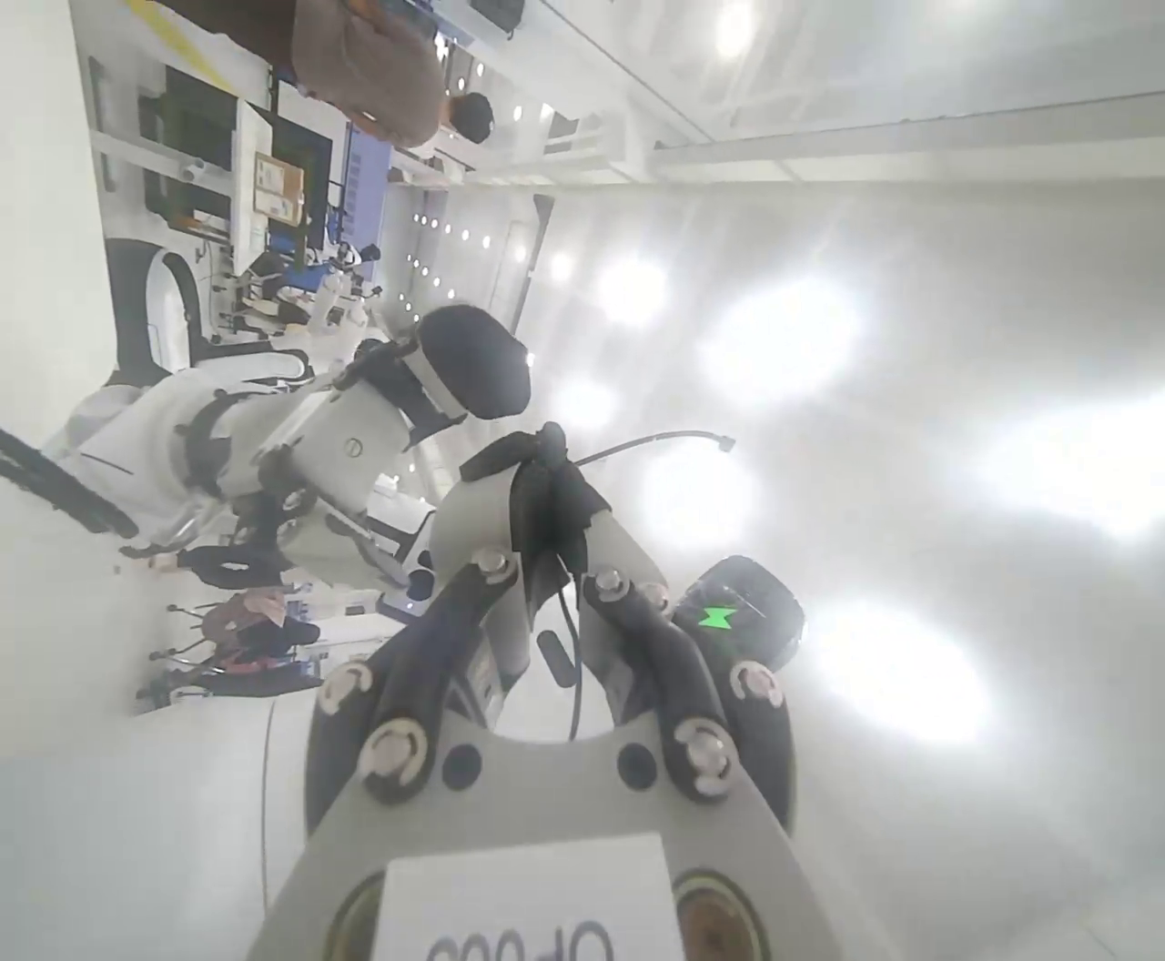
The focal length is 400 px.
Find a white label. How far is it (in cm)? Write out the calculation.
Location: (576, 899)
Opposite edges: (383, 897), (672, 897)
Size in the image = 672 - 383 = 289 px
Real size: about 3.5 cm
Distance from the camera = focal length * real size / size in the image = 400 * 3.5 / 289 = 4.8 cm
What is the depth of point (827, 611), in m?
2.081
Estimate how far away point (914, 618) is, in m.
1.769
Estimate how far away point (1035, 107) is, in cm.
136.3
